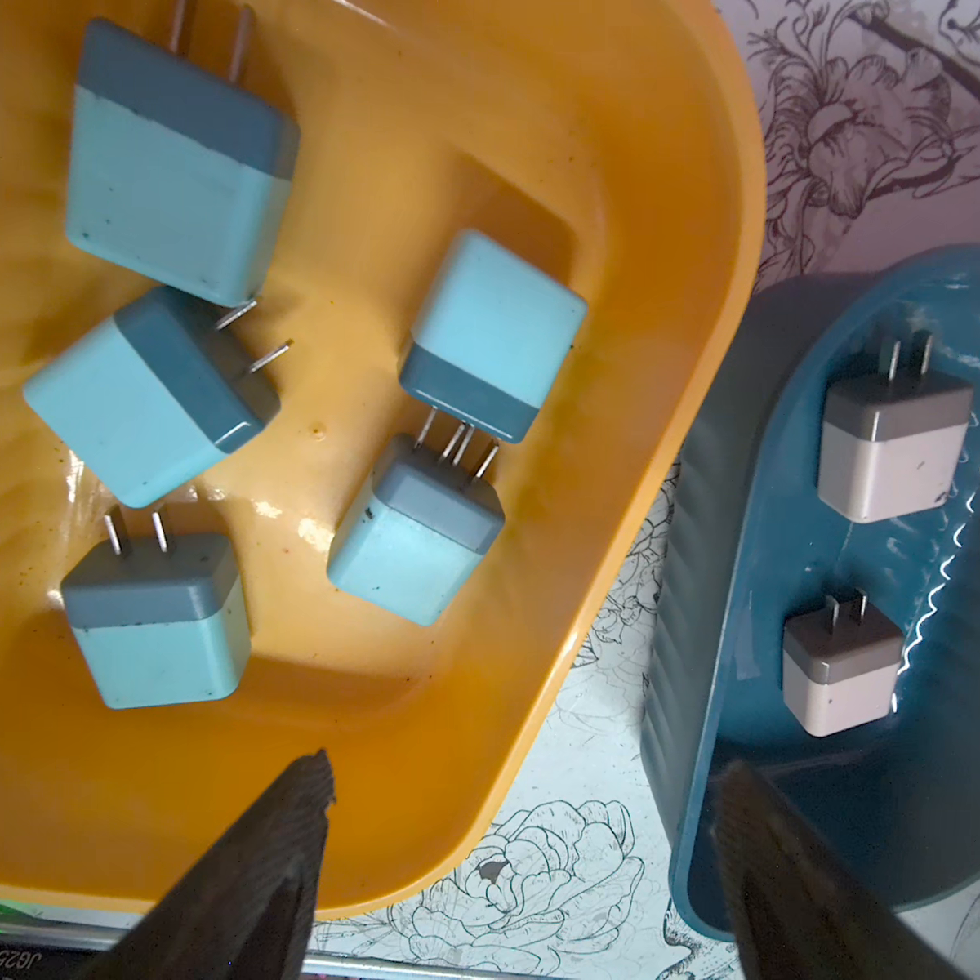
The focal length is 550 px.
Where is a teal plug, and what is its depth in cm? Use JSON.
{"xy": [153, 597], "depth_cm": 16.1}
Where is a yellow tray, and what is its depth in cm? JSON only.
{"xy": [555, 124], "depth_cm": 16.0}
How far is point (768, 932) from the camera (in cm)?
8.0
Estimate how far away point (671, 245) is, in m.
0.14
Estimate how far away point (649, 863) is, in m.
0.30
